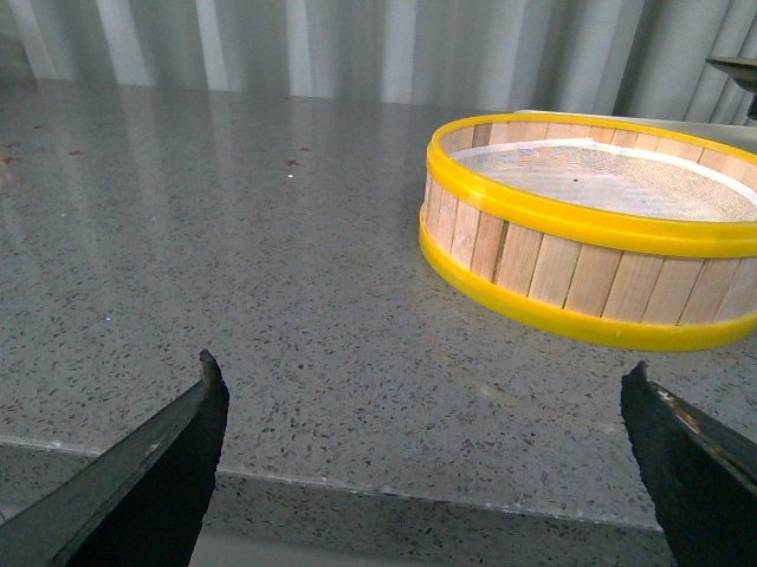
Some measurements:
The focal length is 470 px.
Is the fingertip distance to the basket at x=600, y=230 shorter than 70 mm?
No.
